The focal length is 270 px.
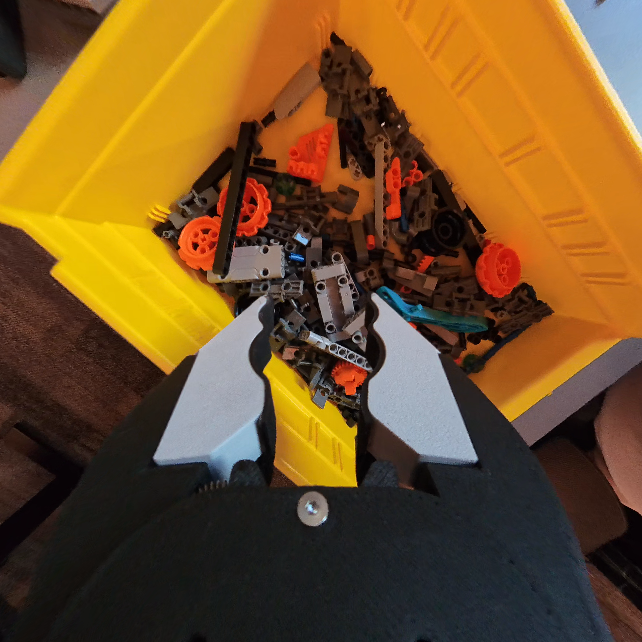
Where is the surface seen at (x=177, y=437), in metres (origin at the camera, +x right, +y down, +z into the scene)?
(-0.036, 0.029, 0.067)

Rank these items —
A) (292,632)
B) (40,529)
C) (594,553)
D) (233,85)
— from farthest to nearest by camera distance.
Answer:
1. (40,529)
2. (594,553)
3. (233,85)
4. (292,632)

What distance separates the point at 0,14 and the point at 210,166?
14.0 cm

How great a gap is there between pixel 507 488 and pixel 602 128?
0.150 meters

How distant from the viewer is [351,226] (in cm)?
19.7

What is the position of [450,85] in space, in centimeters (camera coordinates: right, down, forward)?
(7.0, -12.8, 14.7)

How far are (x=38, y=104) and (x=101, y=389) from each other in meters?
1.088

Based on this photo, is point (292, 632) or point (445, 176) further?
point (445, 176)

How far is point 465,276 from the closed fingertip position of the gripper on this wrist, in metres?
0.128

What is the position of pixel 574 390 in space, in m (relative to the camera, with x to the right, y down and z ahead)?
(0.235, 0.064, 0.250)

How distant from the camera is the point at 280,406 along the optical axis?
0.560ft

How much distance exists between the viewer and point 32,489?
107.6cm

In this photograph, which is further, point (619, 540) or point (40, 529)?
point (40, 529)

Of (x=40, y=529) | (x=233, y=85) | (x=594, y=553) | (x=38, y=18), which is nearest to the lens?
(x=233, y=85)

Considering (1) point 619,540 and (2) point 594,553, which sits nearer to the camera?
(1) point 619,540

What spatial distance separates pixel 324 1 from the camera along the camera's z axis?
15.2cm

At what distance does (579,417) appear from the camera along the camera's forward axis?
380 mm

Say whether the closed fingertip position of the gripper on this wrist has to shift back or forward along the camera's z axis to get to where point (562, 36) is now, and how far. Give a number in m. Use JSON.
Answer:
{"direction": "back", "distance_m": 0.052}

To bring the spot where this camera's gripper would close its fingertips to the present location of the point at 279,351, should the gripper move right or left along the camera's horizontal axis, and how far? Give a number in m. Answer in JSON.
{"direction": "left", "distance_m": 0.033}

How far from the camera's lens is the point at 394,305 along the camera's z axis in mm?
194

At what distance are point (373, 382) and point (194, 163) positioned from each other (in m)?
0.182

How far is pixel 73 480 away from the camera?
1.011m

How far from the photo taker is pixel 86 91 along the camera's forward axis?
0.102 metres

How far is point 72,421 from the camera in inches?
39.96

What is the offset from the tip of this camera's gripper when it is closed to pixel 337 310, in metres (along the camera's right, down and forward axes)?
(0.013, 0.006, 0.047)

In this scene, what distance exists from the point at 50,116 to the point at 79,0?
4.74 inches

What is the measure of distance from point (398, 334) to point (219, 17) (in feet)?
0.513
